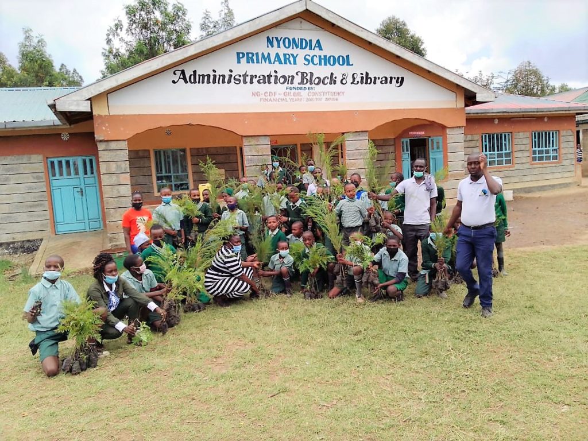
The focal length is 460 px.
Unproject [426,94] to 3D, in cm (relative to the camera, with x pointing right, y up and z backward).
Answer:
(325, 308, -1121)

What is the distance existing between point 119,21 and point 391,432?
25702mm

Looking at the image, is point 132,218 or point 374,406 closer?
point 374,406

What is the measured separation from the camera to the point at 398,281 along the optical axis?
5.51 meters

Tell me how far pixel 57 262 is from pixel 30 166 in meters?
7.89

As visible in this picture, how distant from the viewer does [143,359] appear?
4.44m

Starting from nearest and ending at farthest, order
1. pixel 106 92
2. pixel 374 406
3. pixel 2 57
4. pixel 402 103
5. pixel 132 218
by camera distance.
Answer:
pixel 374 406 → pixel 132 218 → pixel 106 92 → pixel 402 103 → pixel 2 57

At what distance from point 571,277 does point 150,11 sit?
2372cm

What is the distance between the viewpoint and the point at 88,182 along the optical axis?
1147 centimetres

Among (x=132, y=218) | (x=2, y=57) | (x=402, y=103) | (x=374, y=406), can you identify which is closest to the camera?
(x=374, y=406)

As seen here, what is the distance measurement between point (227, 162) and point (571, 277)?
32.0ft

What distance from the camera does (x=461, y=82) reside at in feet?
36.4

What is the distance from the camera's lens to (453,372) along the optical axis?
3770 mm

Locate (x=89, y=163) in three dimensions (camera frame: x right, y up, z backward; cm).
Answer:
(-509, 141, -1139)

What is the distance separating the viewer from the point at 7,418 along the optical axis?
352cm

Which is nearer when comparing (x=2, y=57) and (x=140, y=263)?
(x=140, y=263)

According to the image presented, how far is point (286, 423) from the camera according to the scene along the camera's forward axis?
321 centimetres

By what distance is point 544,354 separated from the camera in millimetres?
3973

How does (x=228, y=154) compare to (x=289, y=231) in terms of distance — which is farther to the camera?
(x=228, y=154)

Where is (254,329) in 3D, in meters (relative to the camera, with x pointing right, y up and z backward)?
(-0.44, -1.20, -5.04)

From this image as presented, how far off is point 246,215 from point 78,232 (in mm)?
6718

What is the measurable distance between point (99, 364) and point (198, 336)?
1001mm

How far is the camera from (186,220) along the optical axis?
6969 mm
